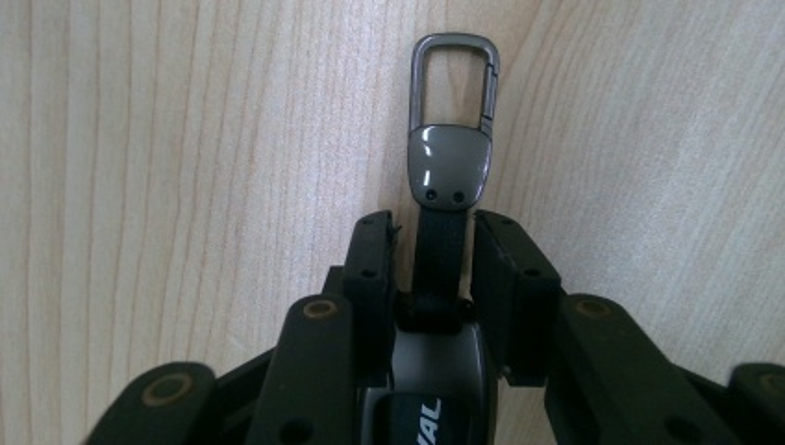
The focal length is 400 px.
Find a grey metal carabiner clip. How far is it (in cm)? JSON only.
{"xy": [448, 147], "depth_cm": 8.6}
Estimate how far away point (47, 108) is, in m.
0.113
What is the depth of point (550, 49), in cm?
10.0
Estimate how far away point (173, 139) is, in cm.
11.2
